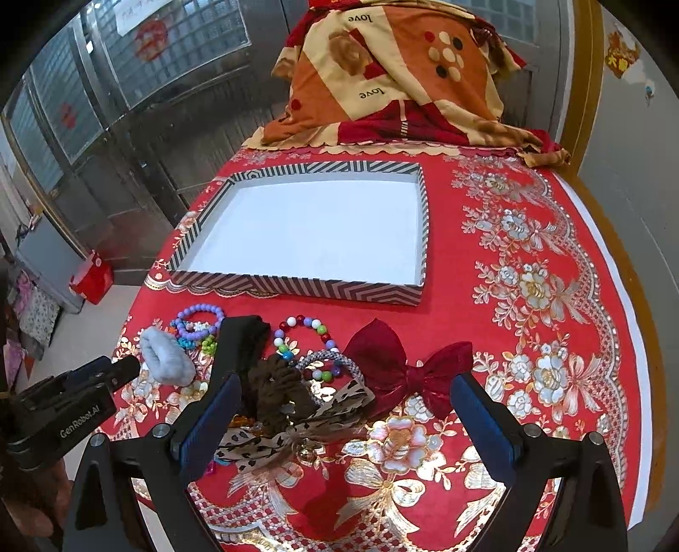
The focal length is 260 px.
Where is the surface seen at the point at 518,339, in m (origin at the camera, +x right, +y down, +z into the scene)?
(0.180, 0.039, 0.222)

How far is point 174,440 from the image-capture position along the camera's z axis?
0.062 metres

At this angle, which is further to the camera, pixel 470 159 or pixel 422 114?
pixel 422 114

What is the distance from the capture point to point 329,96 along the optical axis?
46.7cm

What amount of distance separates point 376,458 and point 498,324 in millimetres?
177

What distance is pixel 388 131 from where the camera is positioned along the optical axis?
45.0 centimetres

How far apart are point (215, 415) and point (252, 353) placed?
15.6 centimetres

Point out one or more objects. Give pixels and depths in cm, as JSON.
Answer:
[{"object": "red bow", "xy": [399, 370], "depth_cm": 20.9}]

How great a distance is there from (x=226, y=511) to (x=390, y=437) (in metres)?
0.174

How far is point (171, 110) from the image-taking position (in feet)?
2.069

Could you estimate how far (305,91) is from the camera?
18.17 inches

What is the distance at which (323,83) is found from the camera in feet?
1.473

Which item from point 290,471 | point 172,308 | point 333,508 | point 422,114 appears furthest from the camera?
point 422,114

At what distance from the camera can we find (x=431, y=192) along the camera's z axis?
0.358 meters

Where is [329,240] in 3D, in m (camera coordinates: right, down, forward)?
(-0.016, -0.075, 0.321)

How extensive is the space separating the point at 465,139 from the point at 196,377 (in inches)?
24.22

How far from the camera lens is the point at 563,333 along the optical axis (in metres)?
0.213

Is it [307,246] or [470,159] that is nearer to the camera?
[307,246]
